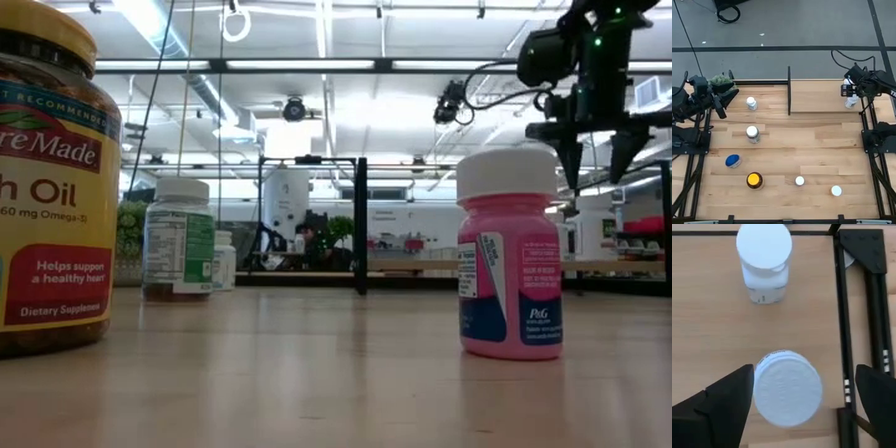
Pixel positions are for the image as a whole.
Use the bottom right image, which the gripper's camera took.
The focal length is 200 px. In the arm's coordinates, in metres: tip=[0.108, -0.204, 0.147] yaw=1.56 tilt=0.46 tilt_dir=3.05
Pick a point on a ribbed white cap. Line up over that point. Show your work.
Ribbed white cap: pixel (786, 387)
Spot straight below the gripper: (803, 369)
Offset right in the picture ≈ -0.011 m
Offset up in the picture ≈ -0.011 m
Picture right, in the arm's axes = (cos(yaw), sin(yaw)) = (cos(1.56), sin(1.56)) = (0.011, 1.000)
Picture up, in the arm's axes = (-sin(yaw), cos(yaw)) = (-1.000, 0.011)
Move = offset right × picture right + offset up × picture up = -0.011 × (0.011, 1.000) + (-0.011) × (-1.000, 0.011) = (0.011, -0.011) m
Goal = tip + move = (0.108, -0.204) + (0.011, -0.011) = (0.119, -0.215) m
Distance to move = √(0.011² + (-0.011)²) = 0.016 m
Already lined up (within 0.02 m)? 0.016 < 0.02, so yes
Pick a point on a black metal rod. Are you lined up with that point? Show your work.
Black metal rod: pixel (843, 330)
Spot straight below the gripper: (803, 369)
Offset right in the picture ≈ 0.057 m
Offset up in the picture ≈ 0.039 m
Picture right, in the arm's axes = (cos(yaw), sin(yaw)) = (cos(1.56), sin(1.56)) = (0.011, 1.000)
Picture up, in the arm's axes = (-sin(yaw), cos(yaw)) = (-1.000, 0.011)
Move = offset right × picture right + offset up × picture up = 0.057 × (0.011, 1.000) + 0.039 × (-1.000, 0.011) = (-0.038, 0.057) m
Goal = tip + move = (0.108, -0.204) + (-0.038, 0.057) = (0.070, -0.147) m
Distance to move = √((-0.038)² + 0.057²) = 0.069 m
Lined up (within 0.02 m)? 0.069 ≥ 0.02, so no
